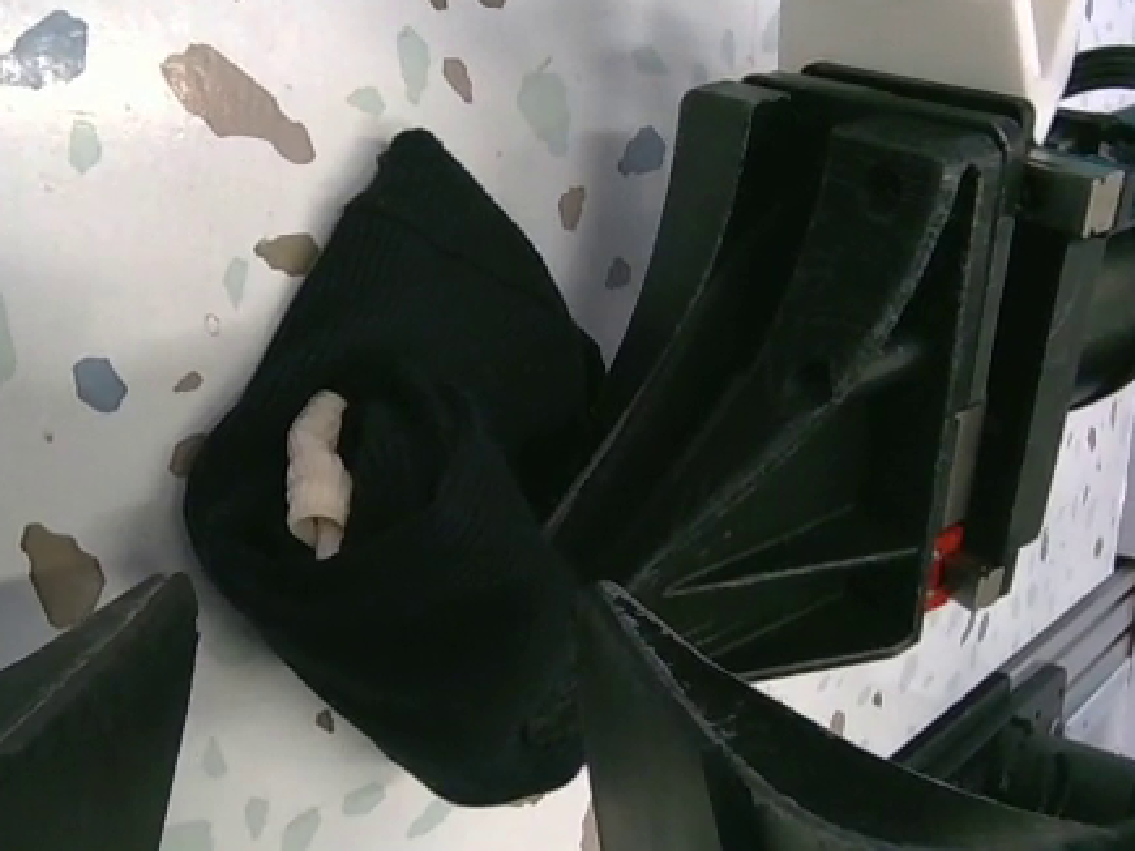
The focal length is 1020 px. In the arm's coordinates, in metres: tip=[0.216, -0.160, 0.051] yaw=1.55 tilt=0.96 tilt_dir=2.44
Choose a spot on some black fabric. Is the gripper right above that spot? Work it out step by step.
Black fabric: at (431, 633)
Going straight down, the gripper lands at: (308, 571)
Gap right in the image ≈ 0.015 m
Gap up in the image ≈ -0.011 m
Image right, in the arm's axes = (cos(yaw), sin(yaw)) = (cos(1.55), sin(1.55)) = (0.021, 1.000)
Image up, in the arm's axes = (-sin(yaw), cos(yaw)) = (-1.000, 0.021)
Move = gap right × image right + gap up × image up = 0.015 × (0.021, 1.000) + (-0.011) × (-1.000, 0.021) = (0.011, 0.015) m
New position = tip + move = (0.216, -0.160) + (0.011, 0.015) = (0.227, -0.145) m
Length of the move = √(0.011² + 0.015²) = 0.019 m
Lined up (within 0.02 m)? 0.019 < 0.02, so yes
